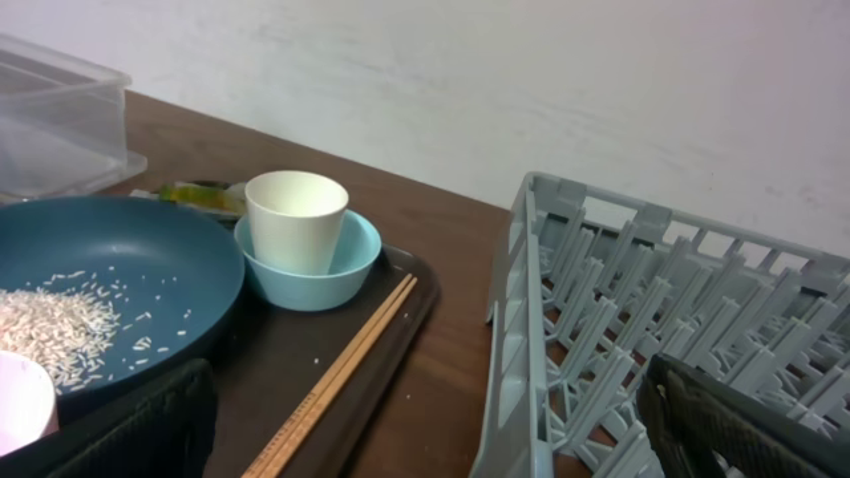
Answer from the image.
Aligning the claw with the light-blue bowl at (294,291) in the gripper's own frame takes 3.9 inches left and 4.1 inches down.
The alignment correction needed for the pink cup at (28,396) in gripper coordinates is 5.7 inches left and 1.9 inches down.
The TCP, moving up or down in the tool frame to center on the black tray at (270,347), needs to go 5.1 inches down.
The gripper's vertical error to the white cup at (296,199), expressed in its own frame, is 1.8 inches down.
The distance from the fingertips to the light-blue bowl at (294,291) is 10.0 inches.
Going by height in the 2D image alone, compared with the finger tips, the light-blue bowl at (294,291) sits higher.
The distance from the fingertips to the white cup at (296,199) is 11.0 inches.
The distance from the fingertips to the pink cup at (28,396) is 6.3 inches.
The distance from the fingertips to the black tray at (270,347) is 9.6 inches.
